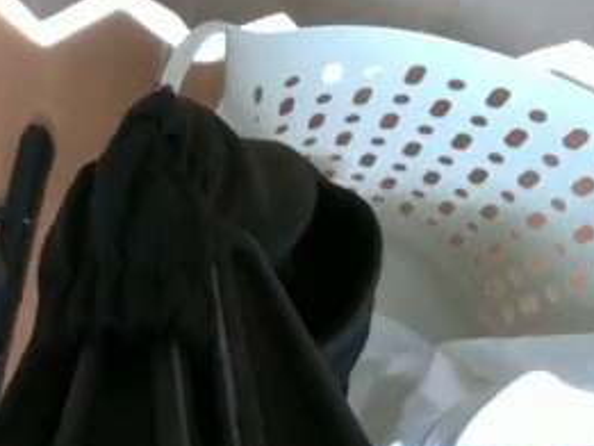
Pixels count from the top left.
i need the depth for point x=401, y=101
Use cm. 71.0 centimeters
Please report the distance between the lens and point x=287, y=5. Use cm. 95.3 centimeters
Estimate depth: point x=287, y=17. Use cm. 97.0 centimeters
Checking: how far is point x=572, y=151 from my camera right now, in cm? 70.8 centimeters
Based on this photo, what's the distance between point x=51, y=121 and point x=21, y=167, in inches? 3.4 inches
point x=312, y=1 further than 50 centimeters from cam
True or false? true
